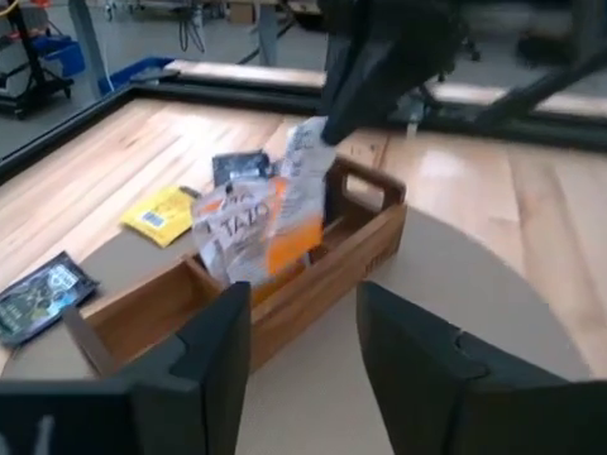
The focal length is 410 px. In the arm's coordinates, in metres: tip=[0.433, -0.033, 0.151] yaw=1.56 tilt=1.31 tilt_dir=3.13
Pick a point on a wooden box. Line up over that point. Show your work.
Wooden box: pixel (278, 297)
Spot straight below the gripper: below the picture
Error right in the picture: about -0.003 m
Error up in the picture: about 0.102 m
Picture right, in the arm's axes = (cos(yaw), sin(yaw)) = (cos(1.56), sin(1.56)) = (0.011, 1.000)
Picture up, in the arm's axes = (-sin(yaw), cos(yaw)) = (-1.000, 0.011)
Move = error right * picture right + error up * picture up = -0.003 * (0.011, 1.000) + 0.102 * (-1.000, 0.011) = (-0.102, -0.002) m
New position = tip + move = (0.433, -0.033) + (-0.102, -0.002) = (0.331, -0.035) m
Length of the move = sqrt((-0.102)^2 + (-0.002)^2) = 0.102 m
Lined up before the move (within 0.02 m)? 0.102 >= 0.02, so no
